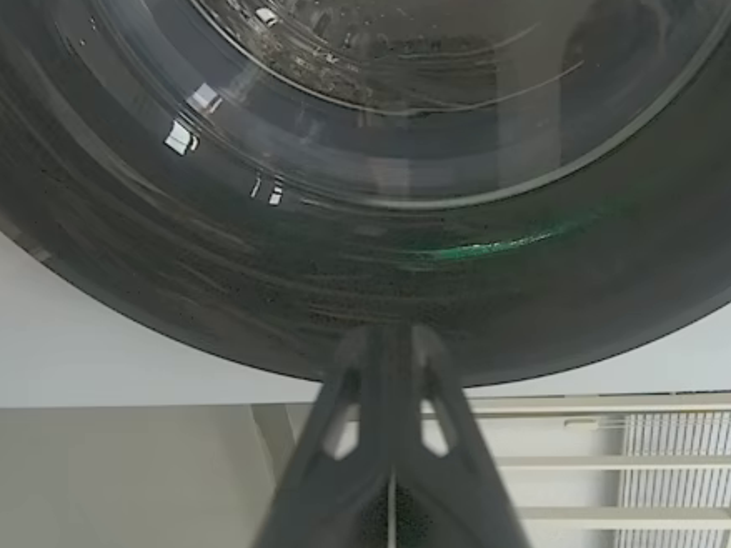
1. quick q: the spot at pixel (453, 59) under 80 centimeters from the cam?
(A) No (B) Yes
B
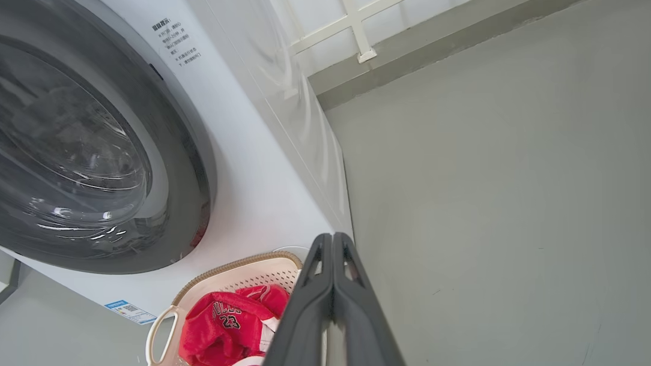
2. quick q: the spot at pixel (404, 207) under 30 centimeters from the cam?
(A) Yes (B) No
B
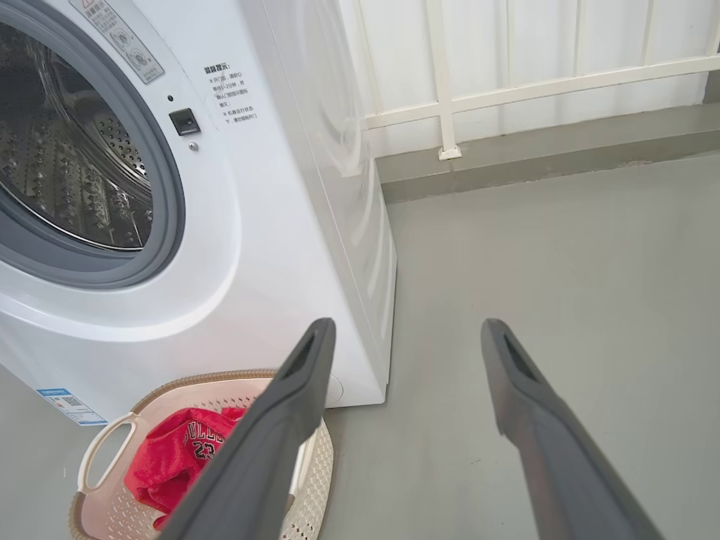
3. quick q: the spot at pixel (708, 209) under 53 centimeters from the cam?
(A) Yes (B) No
B
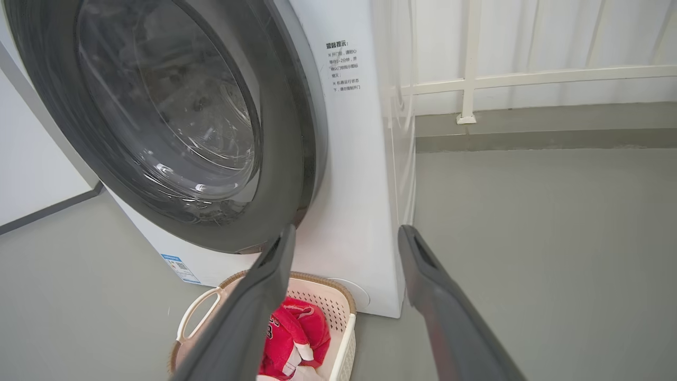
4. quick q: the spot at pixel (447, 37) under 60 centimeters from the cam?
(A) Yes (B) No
B
